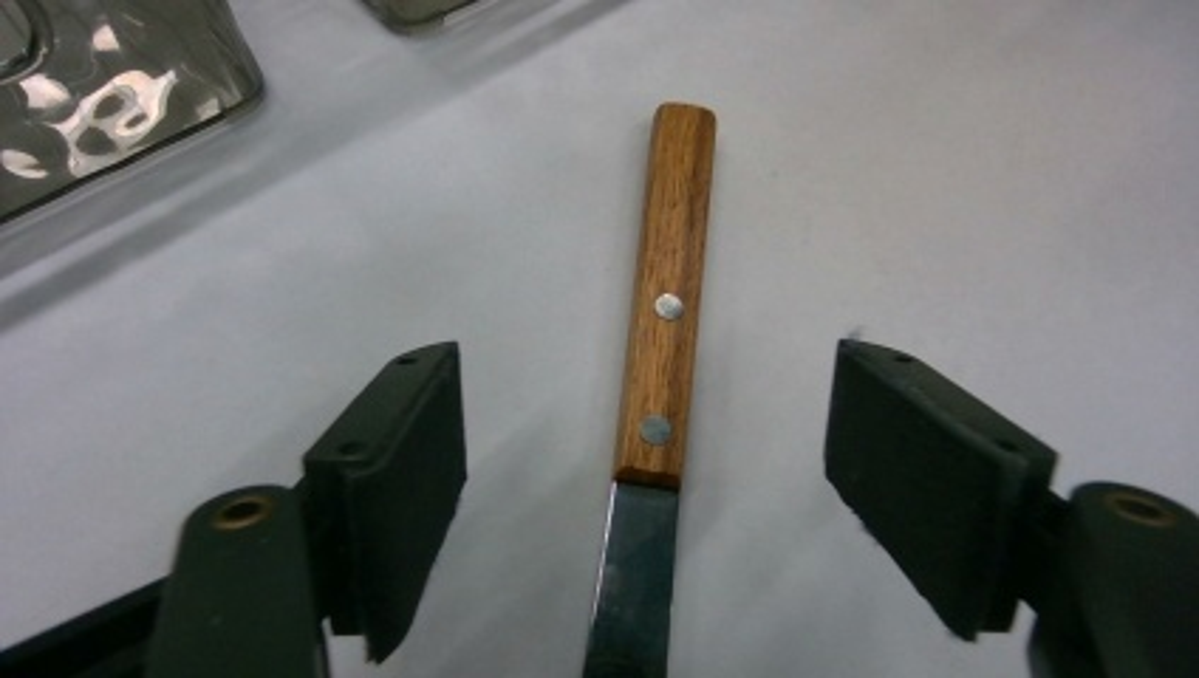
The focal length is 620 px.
Any idea how far the knife @ x=632, y=614 is from the wooden handle @ x=660, y=360, in inches? Return JSON.
=> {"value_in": 1.9}
will need to grip the wooden handle, how wide is it
Use inches. Return JSON.
=> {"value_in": 0.6}
